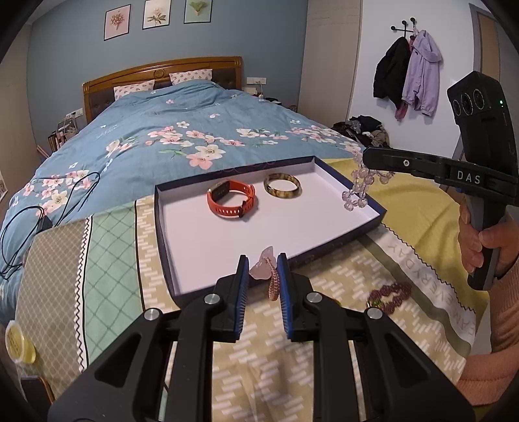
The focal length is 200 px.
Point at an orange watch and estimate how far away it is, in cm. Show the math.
Location: (219, 191)
Edge pixels: (206, 194), (253, 203)
Size in the image = sqrt((253 - 206)^2 + (203 - 194)^2) = 48 px
Physical size ≈ 6.6 cm
Depth = focal length * physical size / size in the image = 200 * 6.6 / 48 = 27.5 cm
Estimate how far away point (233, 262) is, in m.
0.214
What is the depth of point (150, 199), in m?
0.284
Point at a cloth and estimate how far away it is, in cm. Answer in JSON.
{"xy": [392, 69], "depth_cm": 104.4}
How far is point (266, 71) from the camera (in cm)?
202.5
